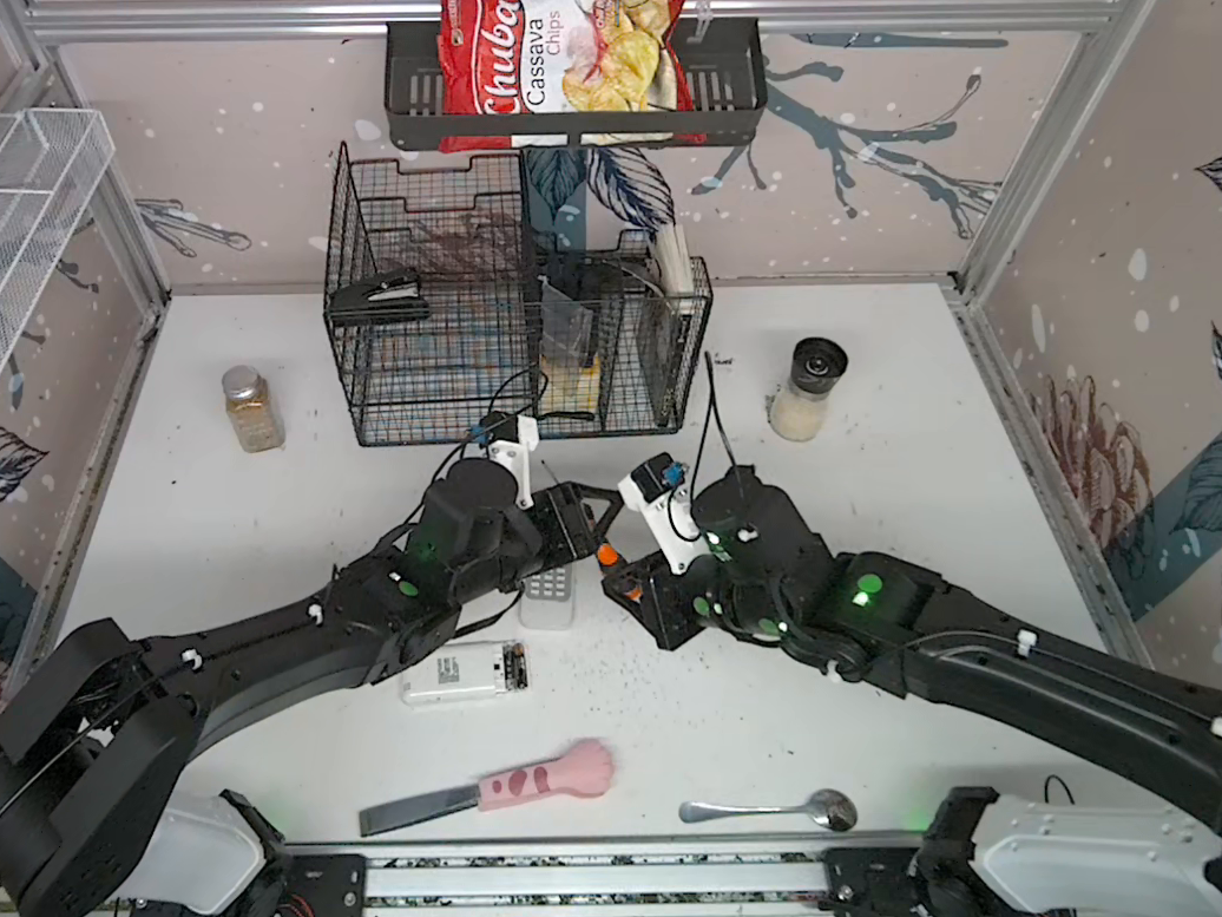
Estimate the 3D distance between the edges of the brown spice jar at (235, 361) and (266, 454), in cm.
12.6
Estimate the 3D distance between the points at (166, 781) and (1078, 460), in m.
1.060
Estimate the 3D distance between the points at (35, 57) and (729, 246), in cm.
89.5
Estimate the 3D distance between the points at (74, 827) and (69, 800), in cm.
1.3
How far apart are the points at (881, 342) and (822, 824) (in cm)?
63.4
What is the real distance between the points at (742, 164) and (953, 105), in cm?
26.1
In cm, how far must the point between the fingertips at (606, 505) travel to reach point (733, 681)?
24.0
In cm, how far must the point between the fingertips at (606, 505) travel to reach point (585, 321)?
25.0
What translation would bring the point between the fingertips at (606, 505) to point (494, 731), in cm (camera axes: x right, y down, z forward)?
-10.8, 23.1, 3.8
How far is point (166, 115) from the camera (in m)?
1.066
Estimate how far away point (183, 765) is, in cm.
44.1
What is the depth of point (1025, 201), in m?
1.139
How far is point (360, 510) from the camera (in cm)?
101.1
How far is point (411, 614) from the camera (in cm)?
62.4
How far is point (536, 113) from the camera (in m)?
0.890
